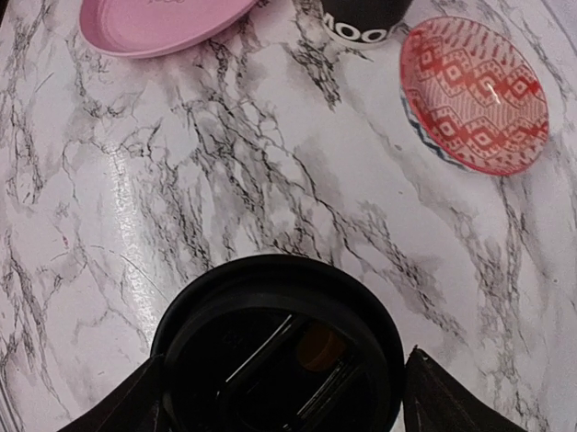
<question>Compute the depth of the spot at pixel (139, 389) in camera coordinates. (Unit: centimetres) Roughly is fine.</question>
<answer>7</answer>
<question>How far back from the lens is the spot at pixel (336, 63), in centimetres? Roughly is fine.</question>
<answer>23</answer>
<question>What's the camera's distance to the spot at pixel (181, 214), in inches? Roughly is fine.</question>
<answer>9</answer>
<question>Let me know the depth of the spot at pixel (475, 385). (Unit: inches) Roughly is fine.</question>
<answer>8</answer>
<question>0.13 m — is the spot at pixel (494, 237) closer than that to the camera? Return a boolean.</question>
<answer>false</answer>
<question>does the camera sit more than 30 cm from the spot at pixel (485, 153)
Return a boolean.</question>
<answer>false</answer>
